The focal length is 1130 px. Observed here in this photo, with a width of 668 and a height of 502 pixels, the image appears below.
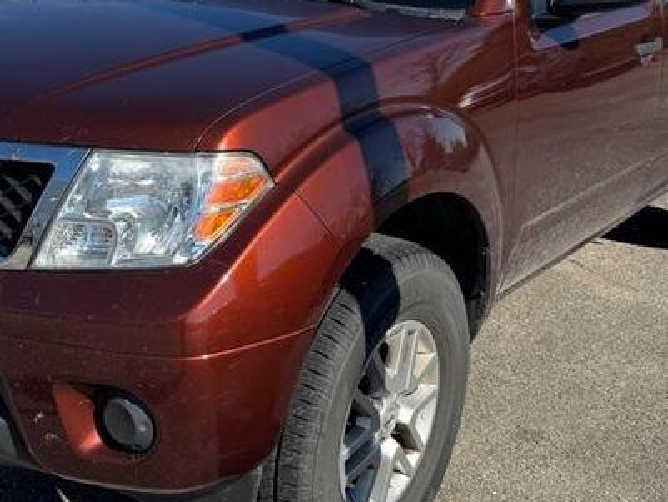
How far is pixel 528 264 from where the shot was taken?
11.5 feet

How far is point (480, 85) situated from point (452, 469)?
1.18 m

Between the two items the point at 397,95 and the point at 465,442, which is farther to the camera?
the point at 465,442

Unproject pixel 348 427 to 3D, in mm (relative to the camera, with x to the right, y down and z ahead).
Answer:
(32, 417, 2722)

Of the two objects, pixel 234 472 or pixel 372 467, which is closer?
pixel 234 472

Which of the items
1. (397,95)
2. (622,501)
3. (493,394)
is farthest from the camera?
(493,394)

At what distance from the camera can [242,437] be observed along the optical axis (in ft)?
7.36

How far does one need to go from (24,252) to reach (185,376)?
0.40 m

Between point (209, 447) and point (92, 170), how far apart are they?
584mm

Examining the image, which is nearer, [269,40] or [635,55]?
[269,40]

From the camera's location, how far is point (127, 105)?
2.24 meters

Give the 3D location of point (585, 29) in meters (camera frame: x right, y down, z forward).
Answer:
(0.78, -0.69, 3.56)

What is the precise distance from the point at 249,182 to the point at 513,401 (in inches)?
78.6

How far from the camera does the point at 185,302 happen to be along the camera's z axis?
2.10 meters

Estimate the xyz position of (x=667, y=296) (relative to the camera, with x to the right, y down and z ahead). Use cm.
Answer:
(144, 19, 508)

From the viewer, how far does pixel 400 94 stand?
2.67 meters

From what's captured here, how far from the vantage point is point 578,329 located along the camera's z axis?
463cm

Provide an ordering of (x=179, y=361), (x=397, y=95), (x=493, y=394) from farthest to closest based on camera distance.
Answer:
(x=493, y=394)
(x=397, y=95)
(x=179, y=361)

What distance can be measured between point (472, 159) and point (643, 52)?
1.37 metres

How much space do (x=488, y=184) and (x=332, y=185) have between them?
80 cm

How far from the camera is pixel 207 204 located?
2.17 metres

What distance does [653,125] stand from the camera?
422 centimetres

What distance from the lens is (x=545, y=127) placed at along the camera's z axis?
334 cm
